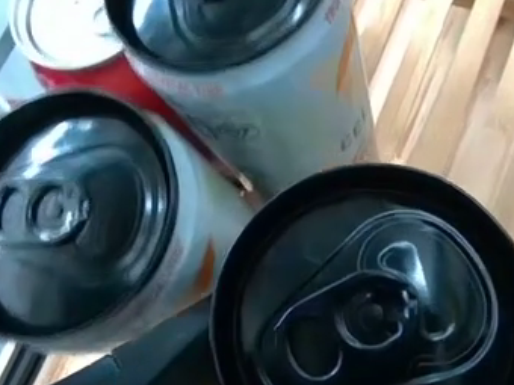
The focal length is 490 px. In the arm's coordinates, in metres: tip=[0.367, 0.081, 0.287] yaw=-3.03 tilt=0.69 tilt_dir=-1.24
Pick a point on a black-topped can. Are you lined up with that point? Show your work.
Black-topped can: pixel (375, 325)
Spot straight below the gripper: (370, 315)
Error right in the image ≈ 0.003 m
Error up in the image ≈ -0.006 m
Image right, in the arm's axes = (cos(yaw), sin(yaw)) = (cos(-3.03), sin(-3.03)) = (-0.994, -0.111)
Image up, in the arm's axes = (-sin(yaw), cos(yaw)) = (0.111, -0.994)
Move = error right × image right + error up × image up = 0.003 × (-0.994, -0.111) + (-0.006) × (0.111, -0.994) = (-0.004, 0.006) m
Goal = tip + move = (0.367, 0.081) + (-0.004, 0.006) = (0.363, 0.087) m
Length of the move = √((-0.004)² + 0.006²) = 0.007 m
Lined up (within 0.02 m)? 0.007 < 0.02, so yes
